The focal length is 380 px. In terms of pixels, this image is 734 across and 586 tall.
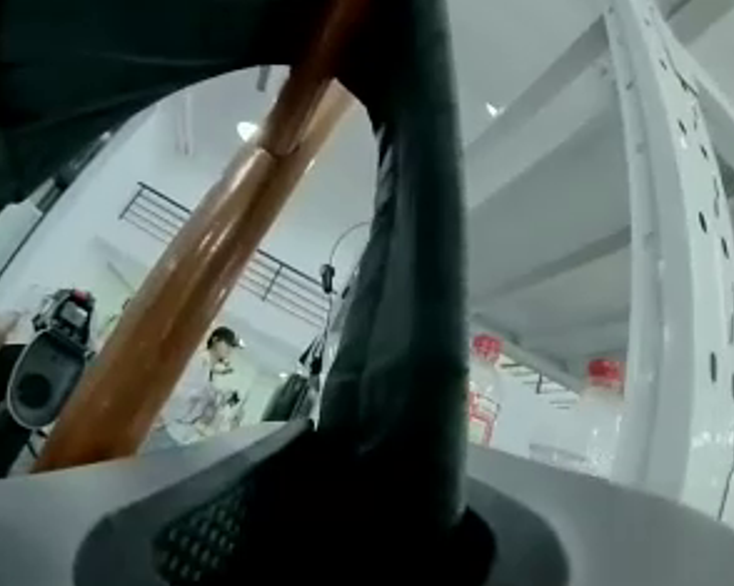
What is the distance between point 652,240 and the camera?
0.134 meters

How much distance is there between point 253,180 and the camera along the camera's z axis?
0.457 ft

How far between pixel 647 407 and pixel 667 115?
0.445 feet

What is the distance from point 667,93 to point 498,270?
43.5 centimetres

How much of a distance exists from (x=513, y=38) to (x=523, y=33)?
40 mm

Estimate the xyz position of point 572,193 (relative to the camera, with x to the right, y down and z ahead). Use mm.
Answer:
(231, -104, 387)

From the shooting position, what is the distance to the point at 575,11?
0.931 metres

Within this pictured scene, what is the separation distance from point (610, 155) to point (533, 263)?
22.7 centimetres

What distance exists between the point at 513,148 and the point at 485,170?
5.1 cm

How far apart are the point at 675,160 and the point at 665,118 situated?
30 millimetres

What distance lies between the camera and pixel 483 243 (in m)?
0.529

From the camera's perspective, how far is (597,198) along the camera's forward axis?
38.3cm

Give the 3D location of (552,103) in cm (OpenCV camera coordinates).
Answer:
(19.5, -18.6, 33.7)

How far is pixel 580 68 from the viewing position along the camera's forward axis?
29.3 cm

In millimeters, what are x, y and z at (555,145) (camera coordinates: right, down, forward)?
(187, -138, 334)

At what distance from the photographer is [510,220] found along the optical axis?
46.4 cm

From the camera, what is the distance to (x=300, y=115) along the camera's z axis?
134 mm

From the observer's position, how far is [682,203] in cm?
12.5
